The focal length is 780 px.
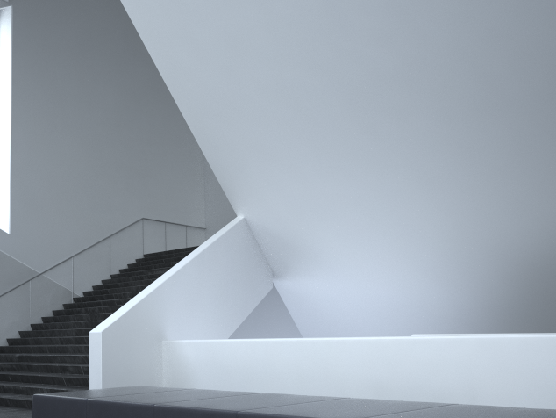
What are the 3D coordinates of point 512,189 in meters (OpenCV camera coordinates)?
(3.31, -0.28, 11.21)

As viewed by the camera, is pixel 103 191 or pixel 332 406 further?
pixel 103 191

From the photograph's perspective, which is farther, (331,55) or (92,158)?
(92,158)

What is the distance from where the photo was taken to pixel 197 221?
2589cm

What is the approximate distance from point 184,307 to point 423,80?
6.21 m

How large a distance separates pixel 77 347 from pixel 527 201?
8980 mm

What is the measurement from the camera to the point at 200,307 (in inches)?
581

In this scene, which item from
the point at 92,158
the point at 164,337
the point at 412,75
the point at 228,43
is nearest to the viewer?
the point at 412,75

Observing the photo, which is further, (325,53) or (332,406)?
(325,53)

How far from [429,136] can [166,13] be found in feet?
15.8

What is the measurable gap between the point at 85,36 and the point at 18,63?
2.88 m

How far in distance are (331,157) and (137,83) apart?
39.6ft

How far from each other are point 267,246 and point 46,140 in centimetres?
686

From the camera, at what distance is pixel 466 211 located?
12.2 metres

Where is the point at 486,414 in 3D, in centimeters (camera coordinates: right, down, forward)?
(152, 150, 574)

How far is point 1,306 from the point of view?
18197 millimetres

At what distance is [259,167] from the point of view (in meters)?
15.0

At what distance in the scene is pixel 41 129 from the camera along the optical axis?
20.0 m

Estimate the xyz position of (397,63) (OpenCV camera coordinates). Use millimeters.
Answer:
(1601, -1947, 10602)

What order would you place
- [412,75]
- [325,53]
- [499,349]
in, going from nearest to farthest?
[499,349] → [412,75] → [325,53]

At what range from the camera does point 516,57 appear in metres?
9.37

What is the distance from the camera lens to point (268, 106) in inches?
521

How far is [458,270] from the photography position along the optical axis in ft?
45.0
